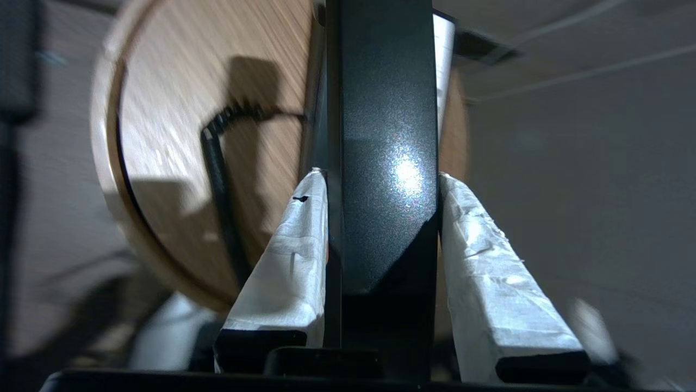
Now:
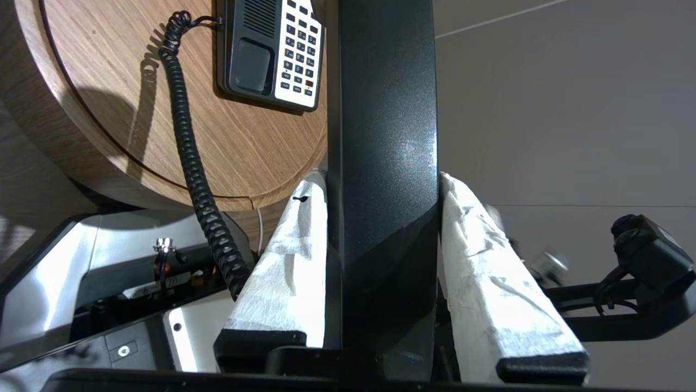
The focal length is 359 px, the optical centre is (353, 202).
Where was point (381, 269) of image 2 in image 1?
moved
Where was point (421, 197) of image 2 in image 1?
moved
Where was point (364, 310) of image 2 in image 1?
moved
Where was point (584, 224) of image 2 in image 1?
out of view
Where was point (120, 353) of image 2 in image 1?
out of view
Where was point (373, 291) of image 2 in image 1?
moved
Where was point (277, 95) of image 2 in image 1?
hidden
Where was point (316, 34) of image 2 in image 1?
hidden
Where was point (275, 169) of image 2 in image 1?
hidden
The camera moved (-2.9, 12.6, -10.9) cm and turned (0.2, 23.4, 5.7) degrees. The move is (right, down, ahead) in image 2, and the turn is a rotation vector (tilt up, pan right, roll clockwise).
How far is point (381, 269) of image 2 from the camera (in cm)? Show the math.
Match in image 1: it moved, so can't triangulate
Estimated depth ≈ 9.9 cm
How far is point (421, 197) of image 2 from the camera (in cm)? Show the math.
Match in image 1: it moved, so can't triangulate
Estimated depth ≈ 10.0 cm
